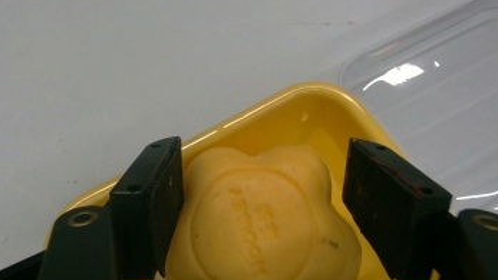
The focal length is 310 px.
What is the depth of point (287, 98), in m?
0.12
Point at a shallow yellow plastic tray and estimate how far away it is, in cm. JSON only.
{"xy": [310, 115], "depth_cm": 12.9}
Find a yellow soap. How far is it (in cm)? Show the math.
Location: (264, 252)
Endpoints: (175, 231), (352, 231)
Span in pixels = 352 − 175 = 177 px
Actual span ≈ 4.6 cm
Depth = focal length × actual span ÷ span in pixels = 310 × 4.6 ÷ 177 = 8.1 cm
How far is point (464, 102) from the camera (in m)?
0.16
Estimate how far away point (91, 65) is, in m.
0.18
